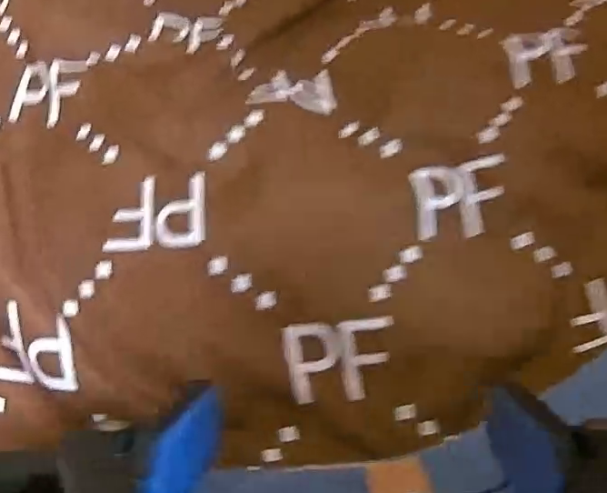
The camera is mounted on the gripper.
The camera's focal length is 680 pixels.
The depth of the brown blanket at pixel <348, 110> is 0.257 meters.
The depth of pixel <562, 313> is 0.229 meters.
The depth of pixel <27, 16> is 0.273 meters.
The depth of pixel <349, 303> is 0.228 meters.
